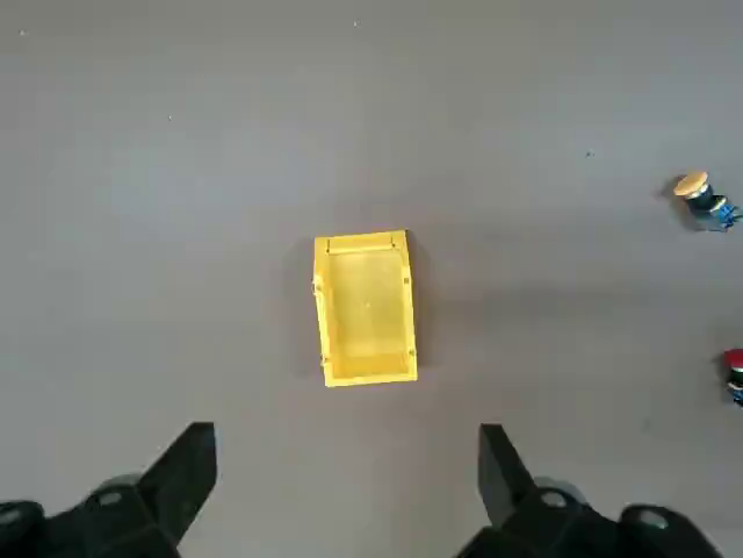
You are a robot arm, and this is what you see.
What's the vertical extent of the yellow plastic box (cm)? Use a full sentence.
The yellow plastic box stands 7.0 cm high.
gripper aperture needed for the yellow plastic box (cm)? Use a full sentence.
The real width of the yellow plastic box is roughly 11.3 cm.
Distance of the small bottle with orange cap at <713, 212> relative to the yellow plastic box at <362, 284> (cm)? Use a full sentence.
The vector from the yellow plastic box at <362, 284> to the small bottle with orange cap at <713, 212> has a length of 45.5 cm.
